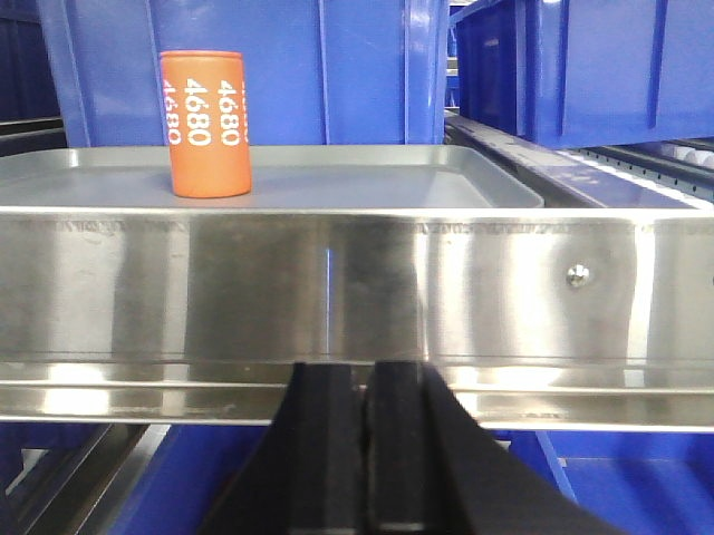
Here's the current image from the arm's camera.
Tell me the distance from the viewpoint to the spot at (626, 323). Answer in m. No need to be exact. 0.22 meters
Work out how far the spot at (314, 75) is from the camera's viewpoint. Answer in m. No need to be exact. 0.45 meters
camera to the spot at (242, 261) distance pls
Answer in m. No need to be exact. 0.21 meters
